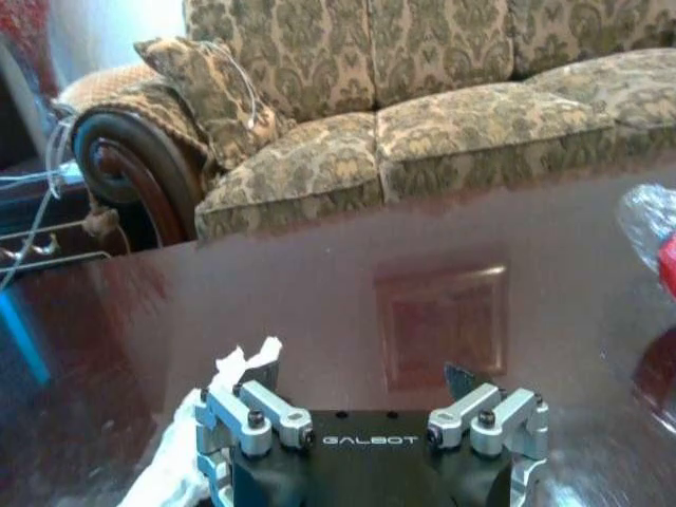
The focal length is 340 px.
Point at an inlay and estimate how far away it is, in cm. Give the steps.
Pixel: (444, 312)
Edges: (381, 334), (505, 322)
Size in the image = sqrt((505 - 381)**2 + (334 - 322)**2) = 125 px
Real size ~ 10.8 cm
Distance from the camera = focal length * real size / size in the image = 340 * 10.8 / 125 = 29.4 cm
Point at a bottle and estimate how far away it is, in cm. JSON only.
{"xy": [655, 238], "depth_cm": 29.0}
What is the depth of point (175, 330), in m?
0.385
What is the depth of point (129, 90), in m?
0.971
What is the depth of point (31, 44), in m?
1.555
